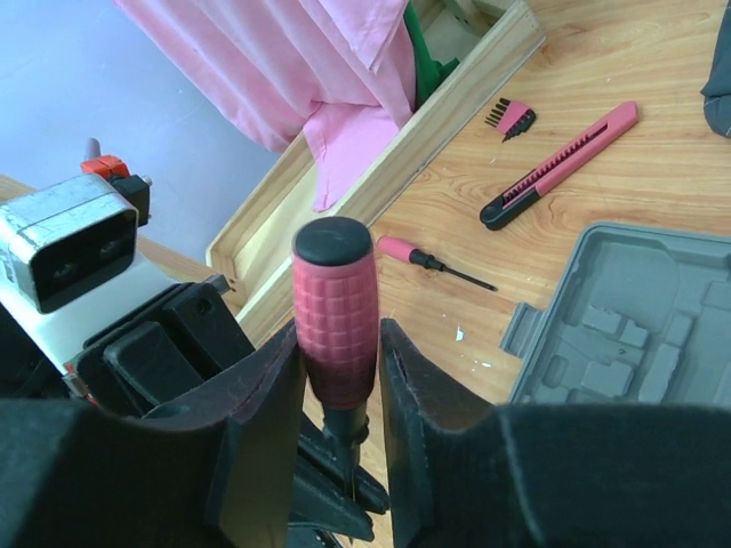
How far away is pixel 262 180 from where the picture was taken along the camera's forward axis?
740mm

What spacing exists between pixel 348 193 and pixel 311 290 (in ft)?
1.46

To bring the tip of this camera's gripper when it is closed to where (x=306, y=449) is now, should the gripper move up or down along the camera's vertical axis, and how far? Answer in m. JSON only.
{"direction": "down", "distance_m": 0.051}

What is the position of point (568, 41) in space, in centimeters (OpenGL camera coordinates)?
(21.7, 24.2, -46.3)

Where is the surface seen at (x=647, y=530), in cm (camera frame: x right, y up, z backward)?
(1.8, -1.7, -2.8)

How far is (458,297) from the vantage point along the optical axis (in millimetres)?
431

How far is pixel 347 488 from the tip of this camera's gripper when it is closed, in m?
0.07

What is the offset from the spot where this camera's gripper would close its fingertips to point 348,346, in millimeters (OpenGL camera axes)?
(3, 0, 32)

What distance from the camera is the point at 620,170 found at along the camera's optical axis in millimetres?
367

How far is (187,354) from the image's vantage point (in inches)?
7.28

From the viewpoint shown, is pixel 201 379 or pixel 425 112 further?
pixel 425 112

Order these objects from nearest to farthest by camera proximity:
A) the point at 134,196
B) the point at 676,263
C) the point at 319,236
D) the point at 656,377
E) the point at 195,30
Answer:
the point at 319,236 < the point at 134,196 < the point at 656,377 < the point at 676,263 < the point at 195,30

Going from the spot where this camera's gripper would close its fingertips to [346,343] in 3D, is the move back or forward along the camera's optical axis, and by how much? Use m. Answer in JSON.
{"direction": "back", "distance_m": 0.033}

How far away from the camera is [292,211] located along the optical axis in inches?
28.40

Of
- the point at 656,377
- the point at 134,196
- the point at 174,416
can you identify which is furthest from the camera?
the point at 656,377

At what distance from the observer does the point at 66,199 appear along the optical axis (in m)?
0.16

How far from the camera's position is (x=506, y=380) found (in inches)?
14.34

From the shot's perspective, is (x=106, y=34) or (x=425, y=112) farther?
(x=106, y=34)

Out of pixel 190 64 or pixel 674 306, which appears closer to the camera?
pixel 674 306

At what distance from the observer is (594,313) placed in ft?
1.03

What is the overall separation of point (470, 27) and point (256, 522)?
24.34 inches

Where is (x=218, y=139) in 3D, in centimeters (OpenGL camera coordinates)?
(-24.6, 22.5, -75.8)

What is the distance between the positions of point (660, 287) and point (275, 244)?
53.9cm

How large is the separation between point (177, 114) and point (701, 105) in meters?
0.69

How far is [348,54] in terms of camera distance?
45.3 centimetres

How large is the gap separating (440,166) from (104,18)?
52.6 centimetres

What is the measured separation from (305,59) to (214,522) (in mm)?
564
